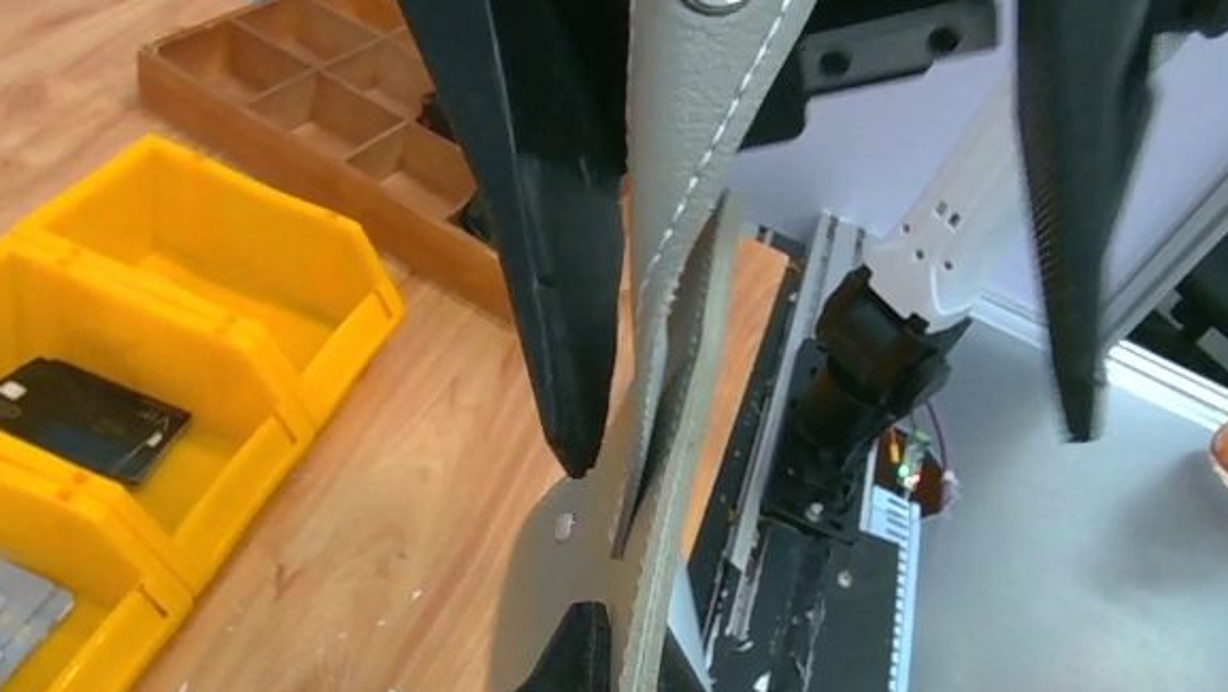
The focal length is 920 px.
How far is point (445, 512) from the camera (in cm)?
54.2
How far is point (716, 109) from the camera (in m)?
0.116
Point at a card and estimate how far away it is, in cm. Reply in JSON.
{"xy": [71, 412], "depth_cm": 49.0}
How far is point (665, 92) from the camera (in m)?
0.117
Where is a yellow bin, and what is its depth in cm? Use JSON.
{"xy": [190, 231], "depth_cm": 58.4}
